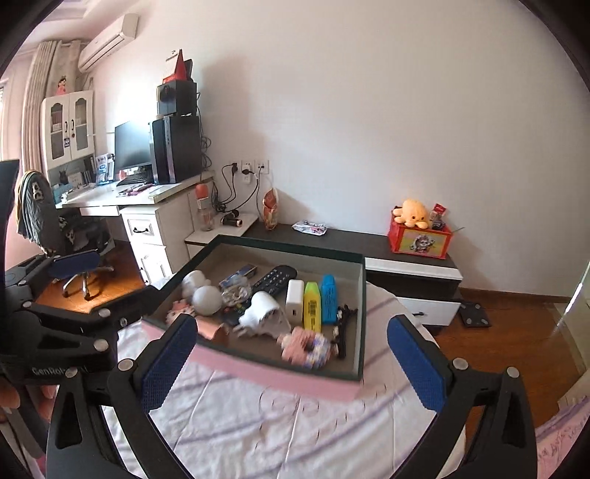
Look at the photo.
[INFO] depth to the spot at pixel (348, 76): 35.7 inches.
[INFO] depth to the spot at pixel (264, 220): 51.8 inches.
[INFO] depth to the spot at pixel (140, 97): 44.9 inches.
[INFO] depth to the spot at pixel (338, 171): 46.6 inches.
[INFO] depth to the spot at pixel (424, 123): 36.5 inches.
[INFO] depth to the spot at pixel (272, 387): 8.9 inches.
